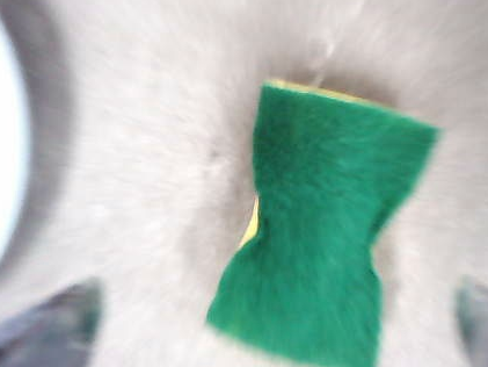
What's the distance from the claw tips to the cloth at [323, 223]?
5.8 centimetres

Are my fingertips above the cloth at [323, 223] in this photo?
no

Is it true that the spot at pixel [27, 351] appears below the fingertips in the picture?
yes

